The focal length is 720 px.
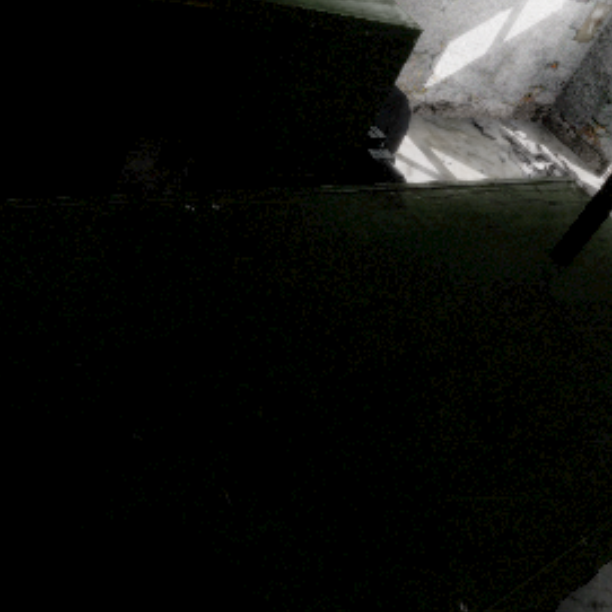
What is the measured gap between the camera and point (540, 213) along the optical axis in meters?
4.34

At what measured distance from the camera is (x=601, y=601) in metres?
6.43

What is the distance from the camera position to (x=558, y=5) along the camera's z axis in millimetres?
11185

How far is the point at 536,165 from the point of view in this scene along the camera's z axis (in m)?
12.0

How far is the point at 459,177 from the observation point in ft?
35.3
